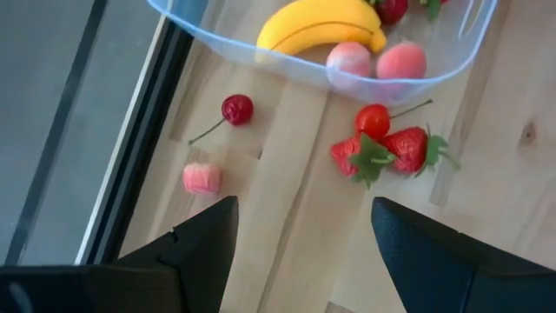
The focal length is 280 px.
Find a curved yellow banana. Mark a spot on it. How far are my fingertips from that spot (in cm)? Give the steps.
Where the fingertips would meet: pixel (306, 209), depth ≈ 11.0 cm
Curved yellow banana: pixel (311, 23), depth ≈ 19.9 cm
Forward = object depth − fingertip depth = 19.9 − 11.0 = 8.9 cm
Right of the fingertips ≈ 1.2 cm
Down from the fingertips ≈ -11.6 cm
Distance = √(forward² + right² + down²) = √(8.9² + 1.2² + (-11.6)²) = 14.7 cm
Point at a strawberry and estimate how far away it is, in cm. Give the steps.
Position in the image: (418, 147)
Edges: (415, 127), (422, 171)
Size in the image = √((422 − 415)² + (171 − 127)²) = 45 px
Physical size ≈ 3.0 cm
Depth = focal length × physical size / size in the image = 280 × 3.0 / 45 = 18.7 cm
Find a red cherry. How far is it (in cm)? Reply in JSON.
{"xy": [238, 108], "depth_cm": 21.7}
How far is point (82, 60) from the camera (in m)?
1.253
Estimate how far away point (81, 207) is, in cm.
118.8
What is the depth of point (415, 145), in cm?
18.2
